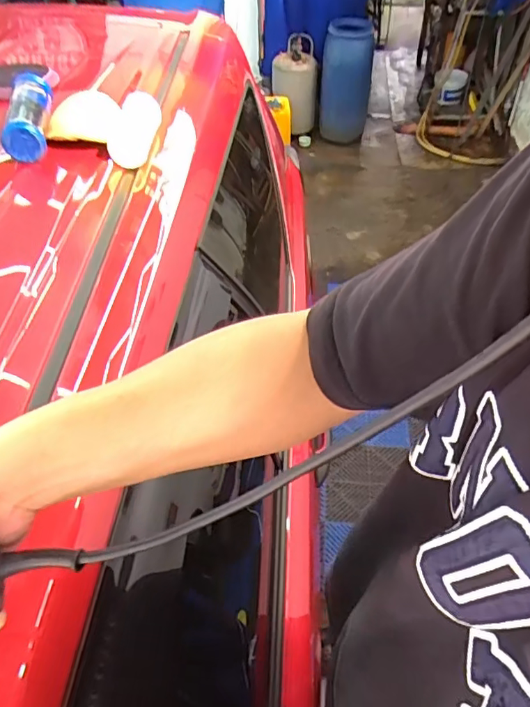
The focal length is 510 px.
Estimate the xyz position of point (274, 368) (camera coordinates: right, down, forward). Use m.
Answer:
(0.006, 0.010, 0.330)

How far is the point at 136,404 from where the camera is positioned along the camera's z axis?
321 millimetres

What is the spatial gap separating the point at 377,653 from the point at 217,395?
21.4cm

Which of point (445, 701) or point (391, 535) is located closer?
point (445, 701)

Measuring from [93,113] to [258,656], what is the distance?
1.031 m

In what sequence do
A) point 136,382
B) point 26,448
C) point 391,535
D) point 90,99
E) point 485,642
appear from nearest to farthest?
1. point 485,642
2. point 26,448
3. point 136,382
4. point 391,535
5. point 90,99

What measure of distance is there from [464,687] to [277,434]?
0.177 meters

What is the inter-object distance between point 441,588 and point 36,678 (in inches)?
29.71

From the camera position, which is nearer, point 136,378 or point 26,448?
point 26,448

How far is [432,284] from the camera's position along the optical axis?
260mm

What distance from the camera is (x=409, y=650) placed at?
0.319m

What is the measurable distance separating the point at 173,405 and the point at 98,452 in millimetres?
53

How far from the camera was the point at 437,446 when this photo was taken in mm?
306

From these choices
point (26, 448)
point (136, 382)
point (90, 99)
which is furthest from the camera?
point (90, 99)

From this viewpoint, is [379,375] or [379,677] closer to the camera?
[379,375]

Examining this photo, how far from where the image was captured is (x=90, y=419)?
312mm

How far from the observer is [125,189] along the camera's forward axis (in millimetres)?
875

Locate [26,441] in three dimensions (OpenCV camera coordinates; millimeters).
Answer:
(-137, 51, 295)

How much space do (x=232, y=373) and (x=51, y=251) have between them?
2.268m

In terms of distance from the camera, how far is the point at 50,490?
1.021 feet

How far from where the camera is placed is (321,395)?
34.1cm

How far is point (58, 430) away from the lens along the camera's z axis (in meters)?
0.303

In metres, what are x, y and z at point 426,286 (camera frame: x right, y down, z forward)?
(0.083, -0.034, 0.263)
